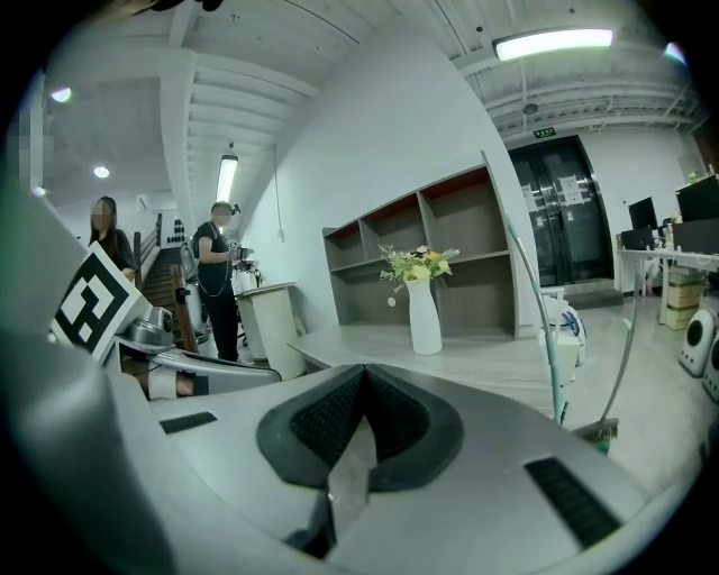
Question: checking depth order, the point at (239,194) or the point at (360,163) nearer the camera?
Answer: the point at (360,163)

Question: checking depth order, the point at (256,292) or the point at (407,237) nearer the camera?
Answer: the point at (407,237)

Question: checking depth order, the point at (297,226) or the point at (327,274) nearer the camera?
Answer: the point at (327,274)

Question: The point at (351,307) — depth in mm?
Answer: approximately 1069mm

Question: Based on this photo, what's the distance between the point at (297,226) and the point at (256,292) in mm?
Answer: approximately 717mm

